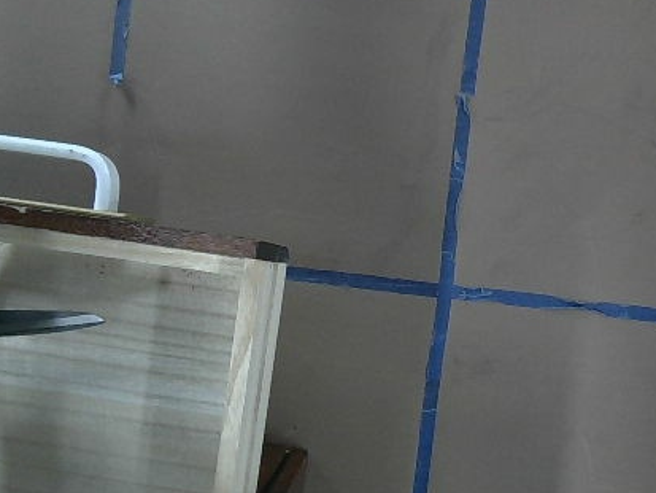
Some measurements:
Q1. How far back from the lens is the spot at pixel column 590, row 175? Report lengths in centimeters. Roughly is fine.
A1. 49cm

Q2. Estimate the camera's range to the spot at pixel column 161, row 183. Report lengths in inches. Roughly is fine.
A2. 21in

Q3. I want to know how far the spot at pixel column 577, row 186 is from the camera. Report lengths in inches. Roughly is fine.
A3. 19in

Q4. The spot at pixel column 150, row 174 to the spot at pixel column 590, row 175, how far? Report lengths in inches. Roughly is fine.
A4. 12in

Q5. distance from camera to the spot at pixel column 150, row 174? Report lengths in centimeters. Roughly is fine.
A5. 53cm

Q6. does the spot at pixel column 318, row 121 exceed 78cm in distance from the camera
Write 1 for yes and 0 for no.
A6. 0

